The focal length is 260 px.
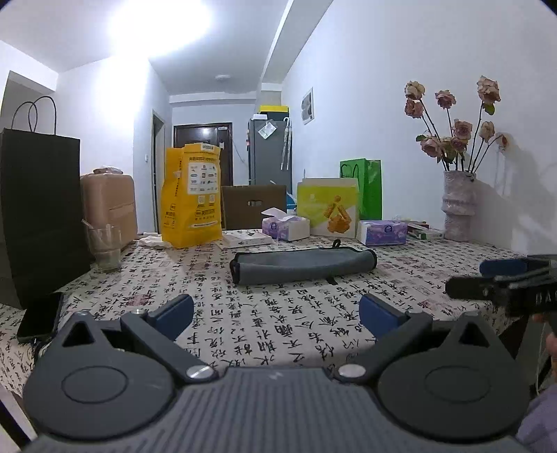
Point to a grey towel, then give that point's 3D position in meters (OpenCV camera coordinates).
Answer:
[303,267], at (0.050, 0.066, 0.492)

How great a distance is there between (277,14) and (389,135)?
6.634ft

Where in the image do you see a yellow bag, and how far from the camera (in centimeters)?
(191, 195), 72.5 centimeters

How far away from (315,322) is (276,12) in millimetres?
2943

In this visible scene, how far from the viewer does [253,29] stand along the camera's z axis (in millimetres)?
2338

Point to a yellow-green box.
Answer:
(329, 207)

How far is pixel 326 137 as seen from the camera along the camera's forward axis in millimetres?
2219

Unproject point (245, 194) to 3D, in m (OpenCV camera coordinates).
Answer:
(-0.190, -0.229, 1.565)

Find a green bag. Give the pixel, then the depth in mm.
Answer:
[362,188], 874 mm

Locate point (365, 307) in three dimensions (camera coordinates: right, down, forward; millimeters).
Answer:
(47, 40, 130)

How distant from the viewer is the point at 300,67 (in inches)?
105.20

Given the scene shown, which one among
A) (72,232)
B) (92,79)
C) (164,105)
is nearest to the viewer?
(72,232)

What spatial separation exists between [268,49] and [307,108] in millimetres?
1199

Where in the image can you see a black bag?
(38, 216)

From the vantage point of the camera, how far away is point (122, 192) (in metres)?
0.692

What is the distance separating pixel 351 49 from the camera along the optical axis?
1490 mm

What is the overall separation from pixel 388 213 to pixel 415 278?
1.012 meters

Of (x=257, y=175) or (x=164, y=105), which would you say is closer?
(x=257, y=175)

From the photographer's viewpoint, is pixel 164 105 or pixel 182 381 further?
pixel 164 105

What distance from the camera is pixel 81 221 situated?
48.8cm

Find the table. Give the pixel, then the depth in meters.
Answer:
(279,331), 0.319 meters

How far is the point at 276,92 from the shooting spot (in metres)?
3.793

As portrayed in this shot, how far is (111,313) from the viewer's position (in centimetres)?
33.5
